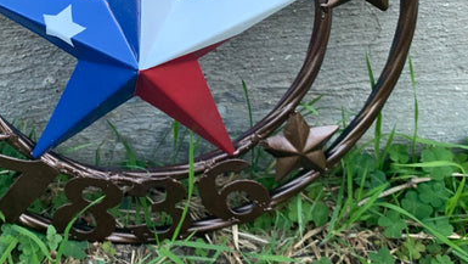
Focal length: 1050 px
In this photo, of the five-pointed star at (x=137, y=31) and the 1836 numerals, the more distant one is the 1836 numerals.
The 1836 numerals at (x=133, y=200) and the five-pointed star at (x=137, y=31) are 13.7 centimetres apart.
The depth at the spot at (x=323, y=6) is 52.7 centimetres.
The camera is separated from the spot at (x=336, y=94) by 61.4 centimetres.
The camera sees the spot at (x=48, y=94) at a depth of 60.2 centimetres.
